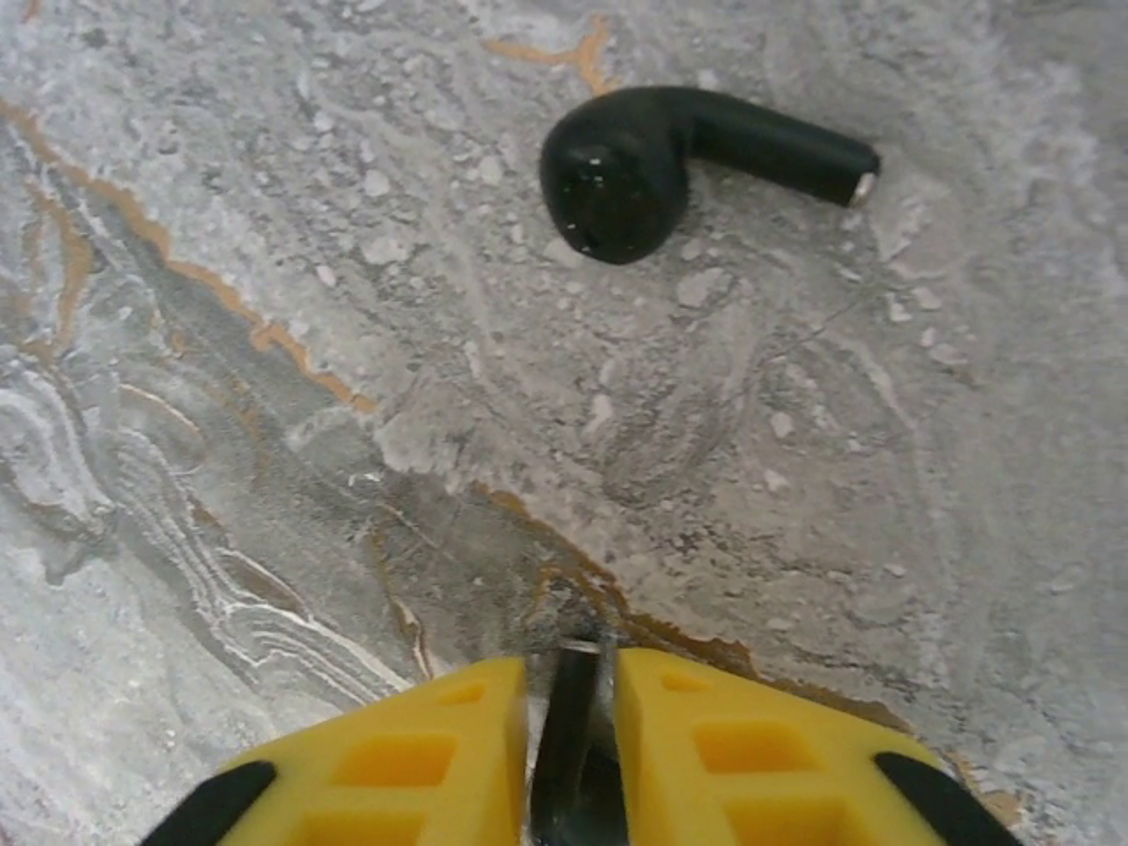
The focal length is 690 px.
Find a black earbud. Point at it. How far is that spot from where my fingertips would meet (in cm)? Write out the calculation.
Where the fingertips would meet: pixel (574, 684), depth ~ 9.3 cm
Black earbud: pixel (612, 157), depth ~ 6.6 cm
Forward = object depth - fingertip depth = 6.6 - 9.3 = -2.7 cm
Right of the fingertips ~ 0.3 cm
Down from the fingertips ~ -6.1 cm
Distance = sqrt(forward**2 + right**2 + down**2) = sqrt((-2.7)**2 + 0.3**2 + (-6.1)**2) = 6.7 cm
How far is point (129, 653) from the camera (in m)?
0.117
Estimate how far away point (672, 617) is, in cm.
8.9
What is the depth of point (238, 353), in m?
0.094
